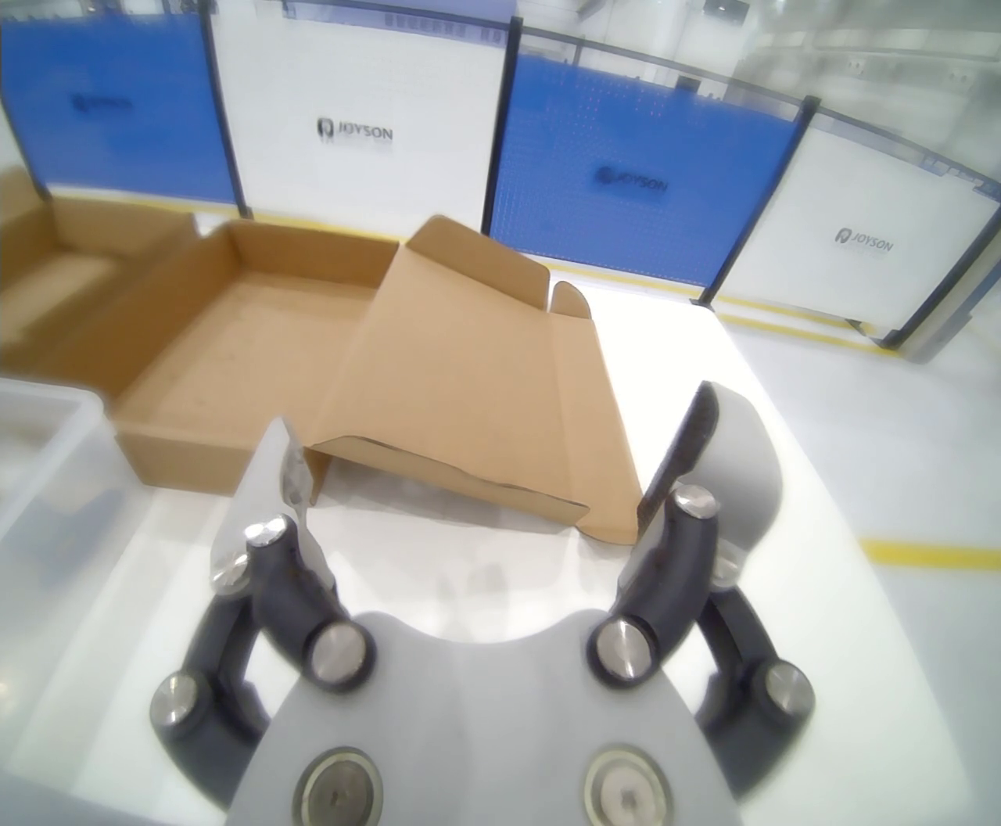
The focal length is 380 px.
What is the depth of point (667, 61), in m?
1.65
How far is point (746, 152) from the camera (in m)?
1.86
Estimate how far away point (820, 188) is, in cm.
194.4
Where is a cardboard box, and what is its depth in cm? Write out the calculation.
Position in the image: (428, 360)
Opposite edges: (85, 324), (610, 389)
Size in pixels = sqrt((610 - 85)**2 + (389 - 324)**2) = 529 px
Real size ~ 48.3 cm
Distance from the camera = focal length * real size / size in pixels = 380 * 48.3 / 529 = 34.7 cm
